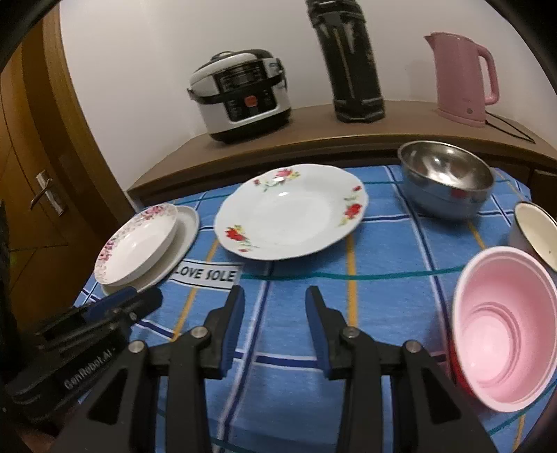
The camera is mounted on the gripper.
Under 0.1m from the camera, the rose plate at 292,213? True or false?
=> false
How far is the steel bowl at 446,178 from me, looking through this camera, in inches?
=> Roughly 7.7in from the viewpoint.
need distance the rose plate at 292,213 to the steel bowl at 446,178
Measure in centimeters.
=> Just about 21.0cm.
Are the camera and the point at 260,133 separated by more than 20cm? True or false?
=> true
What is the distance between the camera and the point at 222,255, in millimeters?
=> The camera is 244mm from the point at 222,255.
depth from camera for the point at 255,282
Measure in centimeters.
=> 20.3cm.
